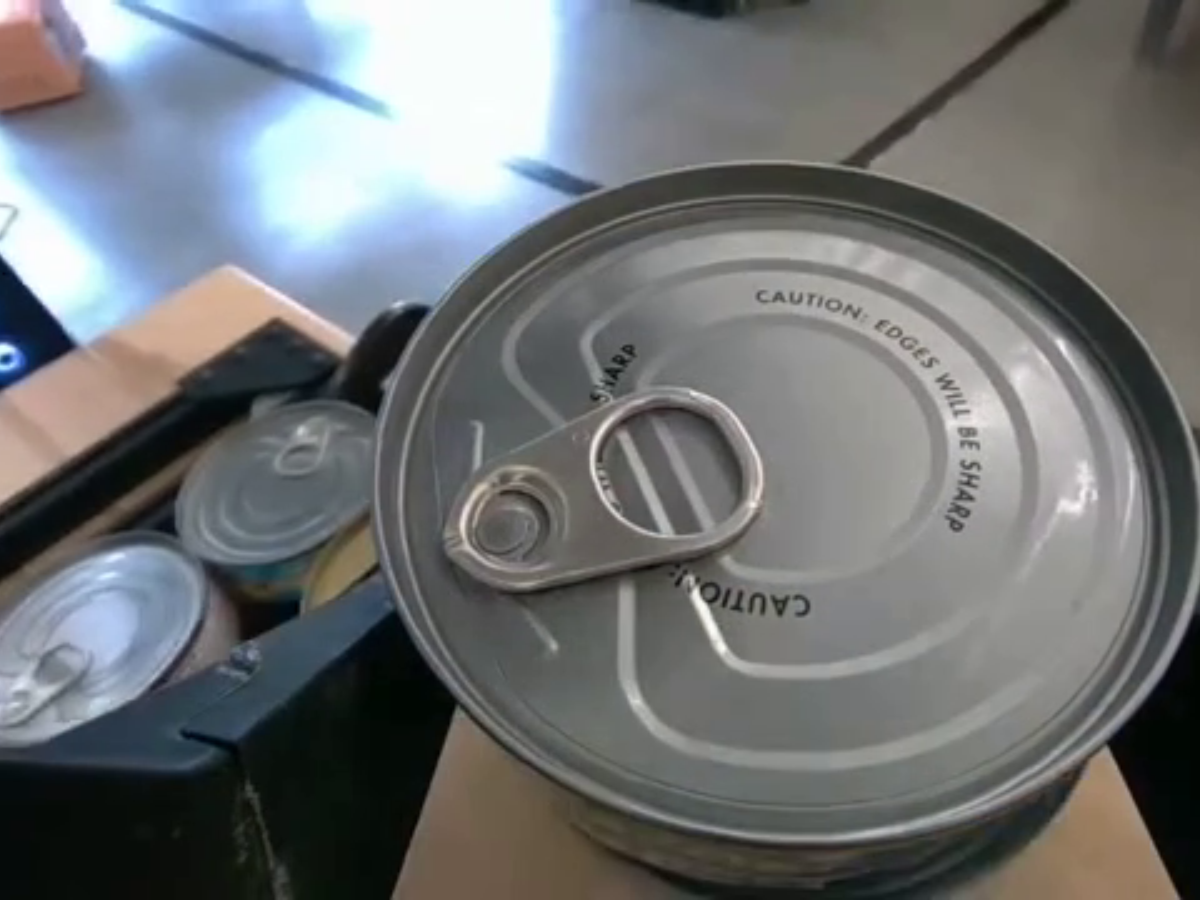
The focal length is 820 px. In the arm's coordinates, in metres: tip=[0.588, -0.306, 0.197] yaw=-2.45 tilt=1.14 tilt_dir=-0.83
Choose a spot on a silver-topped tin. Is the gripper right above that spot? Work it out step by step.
Silver-topped tin: at (783, 501)
Spot straight below the gripper: (784, 584)
Offset right in the picture ≈ 0.001 m
Offset up in the picture ≈ -0.007 m (as if seen from straight overhead; perspective puts the point's pixel above the landing spot)
Picture right, in the arm's axes = (cos(yaw), sin(yaw)) = (cos(-2.45), sin(-2.45)) = (-0.770, -0.638)
Picture up, in the arm's axes = (-sin(yaw), cos(yaw)) = (0.638, -0.770)
Move = offset right × picture right + offset up × picture up = 0.001 × (-0.770, -0.638) + (-0.007) × (0.638, -0.770) = (-0.005, 0.005) m
Target = tip + move = (0.588, -0.306) + (-0.005, 0.005) = (0.583, -0.301) m
Length of the move = √((-0.005)² + 0.005²) = 0.007 m
Lined up (within 0.02 m)? 0.007 < 0.02, so yes
